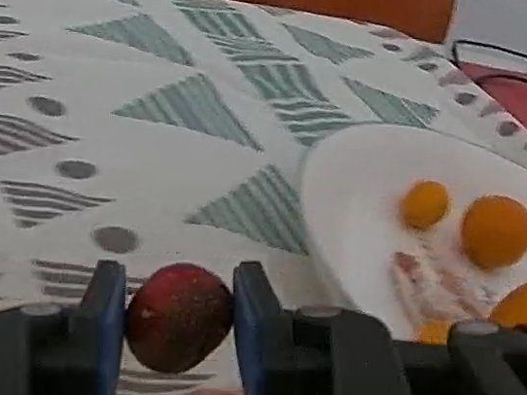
Q1. Suppose a lens blur is added that grows stronger with distance from the camera. Which of the red fruit located at (182, 311) or the smaller orange-yellow fruit located at (495, 229) would be more blurred?
(1) the smaller orange-yellow fruit
(2) the red fruit
A1. 1

Q2. If the camera fired its flash, would the smaller orange-yellow fruit located at (495, 229) catch more of that light than the red fruit located at (182, 311)?
(1) no
(2) yes
A2. 1

Q3. A vertical line sweeps across the photo from right to left. Which does it reach last, the smaller orange-yellow fruit located at (495, 229) or the red fruit located at (182, 311)?
(1) the smaller orange-yellow fruit
(2) the red fruit
A3. 2

Q4. If a tool sweeps the smaller orange-yellow fruit located at (495, 229) leftward in the camera image, does the smaller orange-yellow fruit located at (495, 229) get closer to the red fruit located at (182, 311)?
(1) yes
(2) no
A4. 1

